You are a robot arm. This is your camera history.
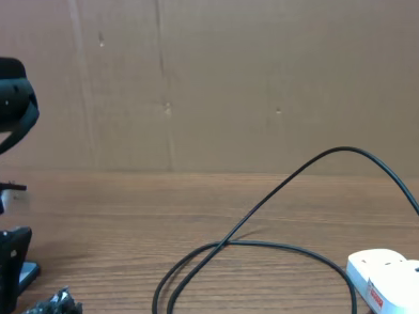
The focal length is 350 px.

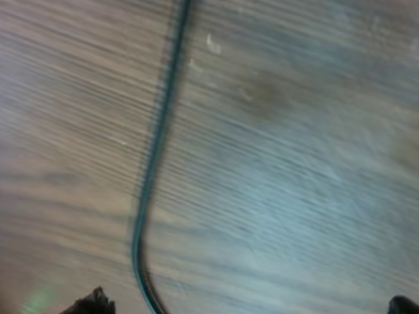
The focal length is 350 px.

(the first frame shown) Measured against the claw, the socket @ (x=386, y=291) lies right.
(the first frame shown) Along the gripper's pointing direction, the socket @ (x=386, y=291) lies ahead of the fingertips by 6.2 inches.
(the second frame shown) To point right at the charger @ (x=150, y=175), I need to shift 1.9 inches left and 0.4 inches up.
